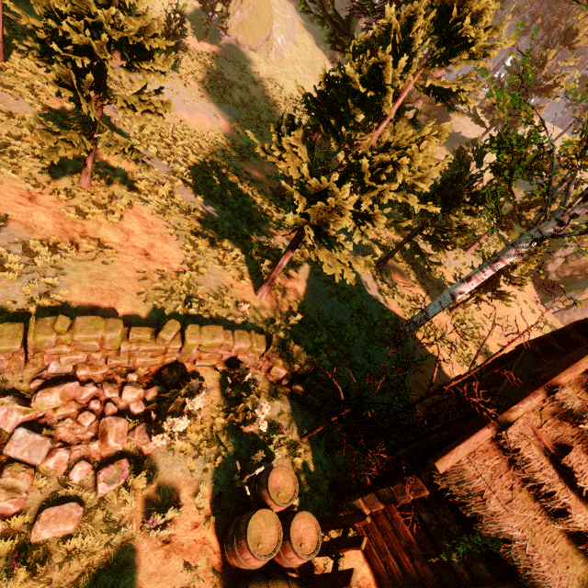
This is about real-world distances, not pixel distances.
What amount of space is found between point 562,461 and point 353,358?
6518 millimetres

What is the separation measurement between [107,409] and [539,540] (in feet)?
22.4

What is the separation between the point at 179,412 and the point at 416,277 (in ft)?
61.4

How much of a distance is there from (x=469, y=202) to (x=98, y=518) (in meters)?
16.2

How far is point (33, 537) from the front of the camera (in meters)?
3.92

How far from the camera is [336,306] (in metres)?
12.1

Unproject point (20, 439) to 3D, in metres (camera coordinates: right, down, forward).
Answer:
(-3.97, 2.12, 4.27)

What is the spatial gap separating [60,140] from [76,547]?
8.14 m

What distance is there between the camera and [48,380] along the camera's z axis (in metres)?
5.07

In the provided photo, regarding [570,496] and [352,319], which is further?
[352,319]

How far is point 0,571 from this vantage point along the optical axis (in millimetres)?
3676

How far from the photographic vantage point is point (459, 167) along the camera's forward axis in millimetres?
13750

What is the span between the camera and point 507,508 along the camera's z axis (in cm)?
420

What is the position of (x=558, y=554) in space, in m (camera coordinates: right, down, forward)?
(3.55, 3.50, 3.95)

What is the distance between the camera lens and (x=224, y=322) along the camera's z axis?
827 cm

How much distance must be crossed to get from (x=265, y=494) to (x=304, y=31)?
56954 millimetres

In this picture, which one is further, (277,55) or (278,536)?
(277,55)

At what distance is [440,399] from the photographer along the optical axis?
35.5 ft

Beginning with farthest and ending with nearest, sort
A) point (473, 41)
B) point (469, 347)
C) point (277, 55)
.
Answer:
point (277, 55)
point (469, 347)
point (473, 41)

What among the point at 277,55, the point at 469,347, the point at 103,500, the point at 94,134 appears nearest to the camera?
the point at 103,500

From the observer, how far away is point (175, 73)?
20875 millimetres

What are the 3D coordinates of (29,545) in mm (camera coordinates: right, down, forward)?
(-3543, 3370, 3943)

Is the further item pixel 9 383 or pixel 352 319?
pixel 352 319
